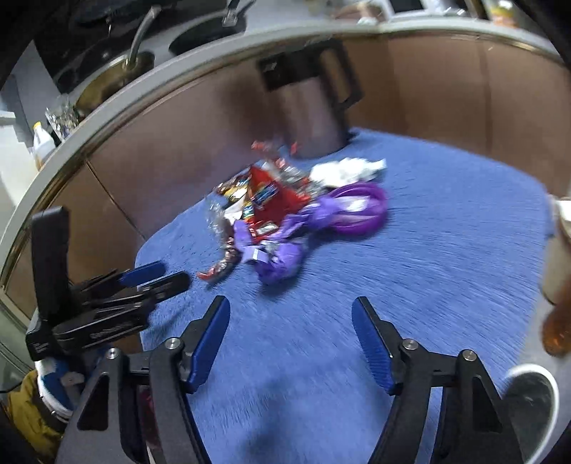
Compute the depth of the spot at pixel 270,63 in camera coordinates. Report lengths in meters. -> I'd say 0.307 m.
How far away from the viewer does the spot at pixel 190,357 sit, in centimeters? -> It's 6.7 cm away.
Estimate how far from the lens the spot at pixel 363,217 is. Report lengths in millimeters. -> Close to 224 mm.
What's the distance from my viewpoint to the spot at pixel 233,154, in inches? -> It's roughly 20.0 in from the lens.
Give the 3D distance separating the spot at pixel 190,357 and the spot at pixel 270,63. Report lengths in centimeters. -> Straight line: 44.5 cm.
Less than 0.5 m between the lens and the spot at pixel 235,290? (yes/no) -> Yes.
